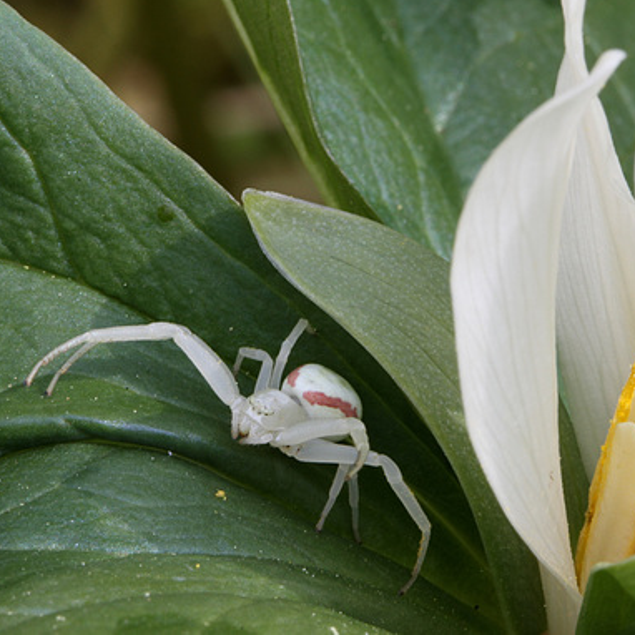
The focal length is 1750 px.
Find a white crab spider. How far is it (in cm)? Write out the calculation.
Location: (276, 413)
Edges: (93, 329), (429, 522)
Size in pixels = sqrt((429 - 93)**2 + (522 - 329)**2) = 387 px
Actual size ~ 2.5 cm
Depth = focal length * actual size / size in pixels = 1750 * 2.5 / 387 = 11.3 cm
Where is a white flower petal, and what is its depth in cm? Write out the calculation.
Location: (517, 316)
Edges: (527, 117), (532, 551)
Size in pixels = sqrt((532 - 527)**2 + (551 - 117)**2) = 434 px
Actual size ~ 2.3 cm
Depth = focal length * actual size / size in pixels = 1750 * 2.3 / 434 = 9.3 cm
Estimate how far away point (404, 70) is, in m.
0.14
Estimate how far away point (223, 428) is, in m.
0.11
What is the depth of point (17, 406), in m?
0.11
